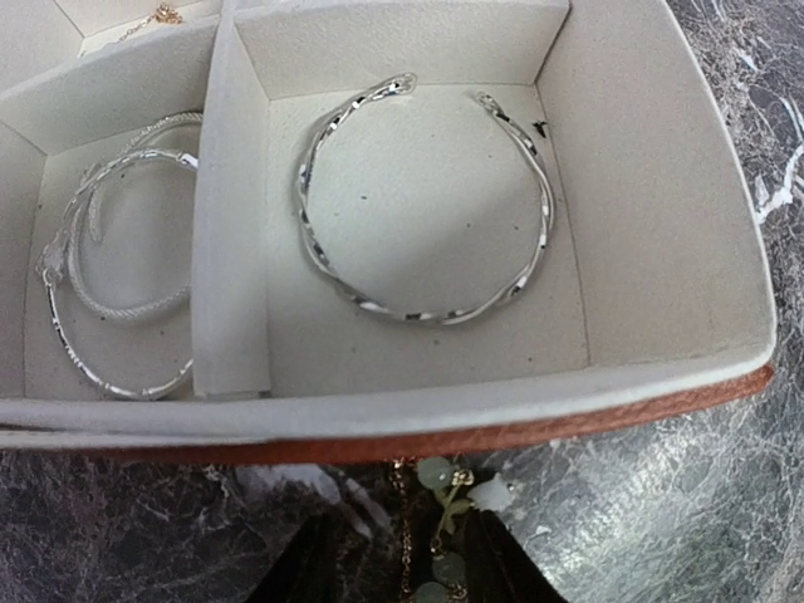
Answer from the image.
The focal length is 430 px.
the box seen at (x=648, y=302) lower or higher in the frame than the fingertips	higher
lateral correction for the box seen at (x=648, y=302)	right
